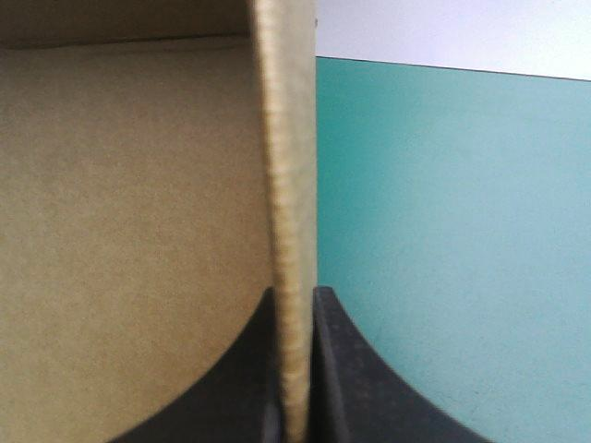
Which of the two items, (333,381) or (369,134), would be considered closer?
(333,381)

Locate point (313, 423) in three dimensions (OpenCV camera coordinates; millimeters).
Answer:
(4, 47, 97)

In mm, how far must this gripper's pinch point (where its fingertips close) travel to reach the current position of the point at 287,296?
39

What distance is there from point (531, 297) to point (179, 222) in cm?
30.1

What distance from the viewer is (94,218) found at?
0.193 meters

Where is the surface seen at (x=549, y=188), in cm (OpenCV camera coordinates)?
(22.3, -1.0, 40.2)

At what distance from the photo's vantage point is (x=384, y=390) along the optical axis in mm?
74

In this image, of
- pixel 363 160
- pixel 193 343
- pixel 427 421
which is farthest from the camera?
pixel 363 160

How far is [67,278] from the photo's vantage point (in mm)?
199

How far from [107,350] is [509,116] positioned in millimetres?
409

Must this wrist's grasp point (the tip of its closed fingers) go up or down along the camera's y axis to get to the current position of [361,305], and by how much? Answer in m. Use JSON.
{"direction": "down", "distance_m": 0.058}

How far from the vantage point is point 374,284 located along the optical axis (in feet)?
1.294

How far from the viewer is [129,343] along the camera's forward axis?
0.193 meters

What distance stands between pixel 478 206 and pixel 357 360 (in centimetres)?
36.0

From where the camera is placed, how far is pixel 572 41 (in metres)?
0.476

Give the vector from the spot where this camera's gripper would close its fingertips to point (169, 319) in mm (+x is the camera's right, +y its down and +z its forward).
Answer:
(-53, 17, 66)

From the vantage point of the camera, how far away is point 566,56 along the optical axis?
0.469 m

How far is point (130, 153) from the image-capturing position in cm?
18.6

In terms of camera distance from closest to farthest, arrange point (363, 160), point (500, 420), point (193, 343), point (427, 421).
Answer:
point (427, 421)
point (193, 343)
point (500, 420)
point (363, 160)

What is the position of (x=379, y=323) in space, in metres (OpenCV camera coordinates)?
(0.070, 0.102, 0.377)

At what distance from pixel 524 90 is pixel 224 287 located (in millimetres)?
403

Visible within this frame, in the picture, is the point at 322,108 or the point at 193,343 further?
the point at 322,108

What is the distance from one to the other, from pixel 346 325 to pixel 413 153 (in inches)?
14.84

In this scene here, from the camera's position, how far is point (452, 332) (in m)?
0.362

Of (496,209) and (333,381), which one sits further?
(496,209)

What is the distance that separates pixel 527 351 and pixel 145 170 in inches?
12.19

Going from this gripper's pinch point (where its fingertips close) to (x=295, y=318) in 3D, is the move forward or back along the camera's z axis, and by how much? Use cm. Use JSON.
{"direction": "back", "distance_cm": 3.4}
